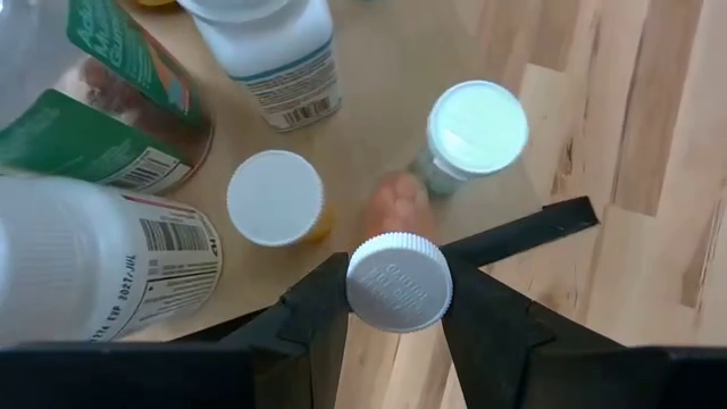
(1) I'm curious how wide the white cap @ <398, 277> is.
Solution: 0.024 m
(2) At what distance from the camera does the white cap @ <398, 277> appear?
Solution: 0.084 m
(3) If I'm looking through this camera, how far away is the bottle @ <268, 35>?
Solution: 0.094 m
